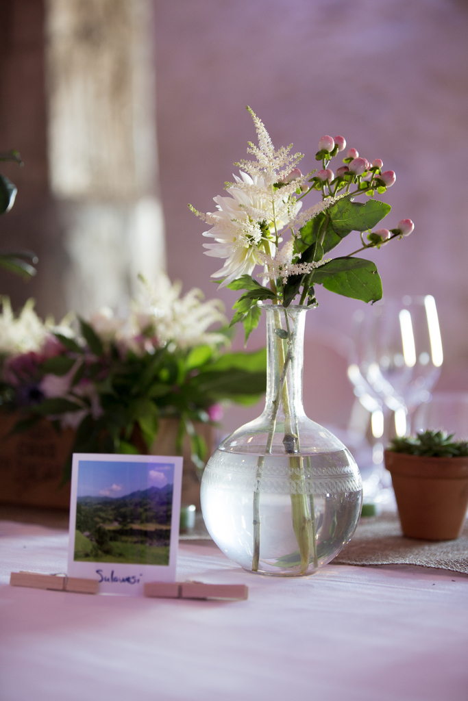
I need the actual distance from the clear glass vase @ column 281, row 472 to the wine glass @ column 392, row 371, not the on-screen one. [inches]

~14.5 in

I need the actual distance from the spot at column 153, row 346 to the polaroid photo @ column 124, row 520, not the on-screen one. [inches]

~11.7 in

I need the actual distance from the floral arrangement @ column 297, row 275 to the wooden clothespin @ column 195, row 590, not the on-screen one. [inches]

~8.7 in

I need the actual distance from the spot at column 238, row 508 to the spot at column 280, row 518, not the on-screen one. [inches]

~1.2 in

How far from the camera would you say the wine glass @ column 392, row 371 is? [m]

~1.002 m

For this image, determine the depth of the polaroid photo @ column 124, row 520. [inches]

~26.1 in

